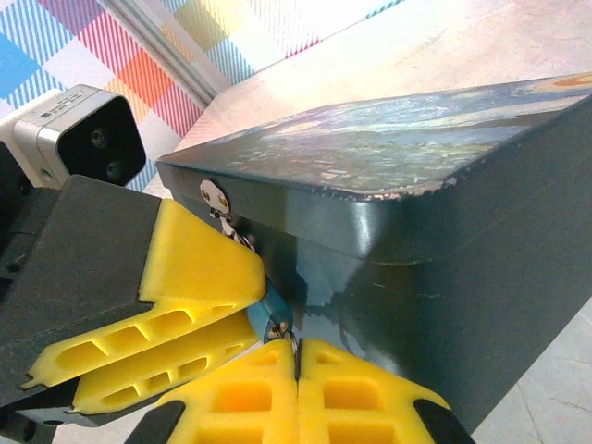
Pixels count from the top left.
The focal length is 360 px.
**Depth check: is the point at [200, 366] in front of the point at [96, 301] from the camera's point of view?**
no

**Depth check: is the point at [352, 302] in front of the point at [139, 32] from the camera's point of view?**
yes

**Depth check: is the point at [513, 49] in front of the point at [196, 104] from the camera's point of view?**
yes

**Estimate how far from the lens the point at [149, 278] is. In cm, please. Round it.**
9

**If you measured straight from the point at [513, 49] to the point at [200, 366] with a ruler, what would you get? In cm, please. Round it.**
31

